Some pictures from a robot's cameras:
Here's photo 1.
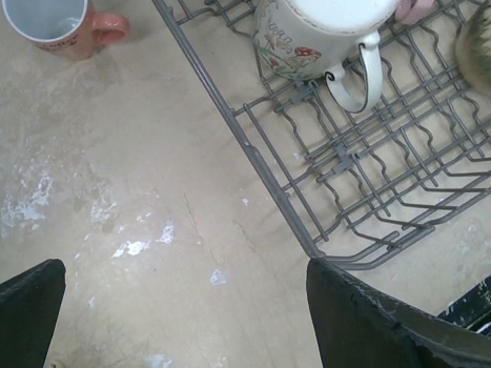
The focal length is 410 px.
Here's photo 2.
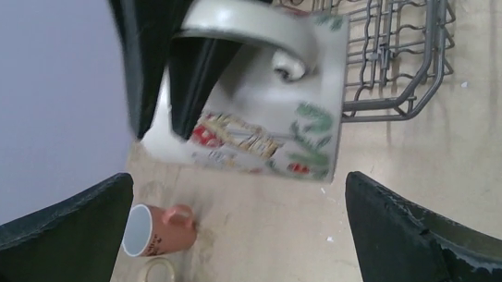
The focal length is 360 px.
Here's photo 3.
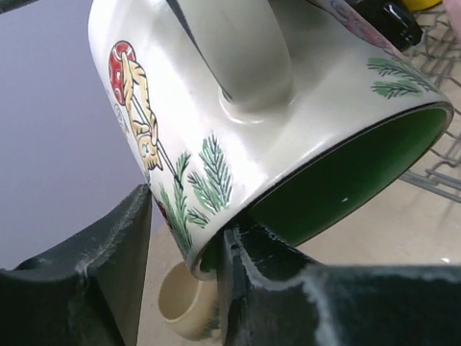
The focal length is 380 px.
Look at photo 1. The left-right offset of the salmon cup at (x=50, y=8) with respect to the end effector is 14 centimetres to the left.
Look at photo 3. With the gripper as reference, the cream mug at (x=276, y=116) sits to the right.
